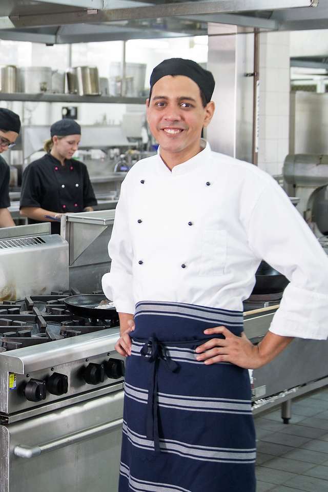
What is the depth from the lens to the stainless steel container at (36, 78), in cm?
660.9
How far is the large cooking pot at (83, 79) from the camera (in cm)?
687.9
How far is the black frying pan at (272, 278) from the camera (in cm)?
312.7
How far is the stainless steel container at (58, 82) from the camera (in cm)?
679.3
